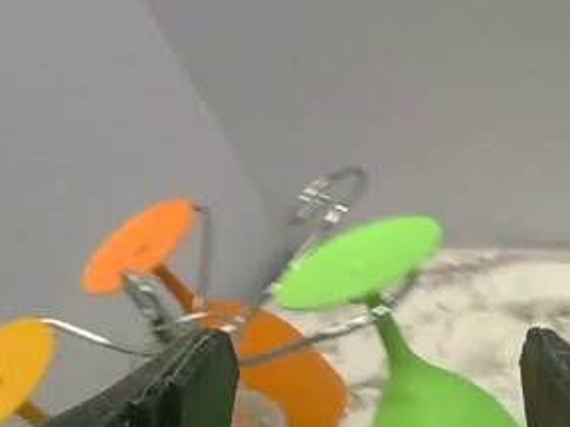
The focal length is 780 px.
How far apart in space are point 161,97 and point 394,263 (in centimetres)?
70.4

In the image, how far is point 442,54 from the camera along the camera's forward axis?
0.746 metres

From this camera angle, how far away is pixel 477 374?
0.720 meters

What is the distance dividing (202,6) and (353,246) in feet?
2.020

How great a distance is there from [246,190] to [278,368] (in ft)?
1.918

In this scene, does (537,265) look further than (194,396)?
Yes

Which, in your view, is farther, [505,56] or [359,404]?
[359,404]

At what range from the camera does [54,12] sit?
873 mm

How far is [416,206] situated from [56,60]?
1.395 feet

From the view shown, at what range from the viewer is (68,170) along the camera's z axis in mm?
883

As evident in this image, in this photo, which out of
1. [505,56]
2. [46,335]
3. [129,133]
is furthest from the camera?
[129,133]

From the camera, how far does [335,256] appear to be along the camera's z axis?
0.342m

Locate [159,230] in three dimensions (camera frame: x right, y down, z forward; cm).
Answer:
(-6.9, 1.0, 45.1)

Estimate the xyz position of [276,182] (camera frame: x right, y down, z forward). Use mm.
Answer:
(-9, -40, 1040)

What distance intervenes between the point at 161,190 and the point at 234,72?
0.548 feet

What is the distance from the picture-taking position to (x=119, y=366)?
0.918 m

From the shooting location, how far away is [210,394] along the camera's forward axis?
0.437 ft

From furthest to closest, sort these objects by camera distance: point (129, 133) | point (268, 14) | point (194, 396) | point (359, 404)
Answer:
1. point (129, 133)
2. point (268, 14)
3. point (359, 404)
4. point (194, 396)

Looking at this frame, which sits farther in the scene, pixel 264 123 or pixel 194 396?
pixel 264 123

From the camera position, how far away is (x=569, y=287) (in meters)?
0.761

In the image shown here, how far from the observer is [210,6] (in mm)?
889

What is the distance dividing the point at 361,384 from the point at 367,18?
0.368 m

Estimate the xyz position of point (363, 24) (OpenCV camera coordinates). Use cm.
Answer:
(7.9, -18.8, 77.9)
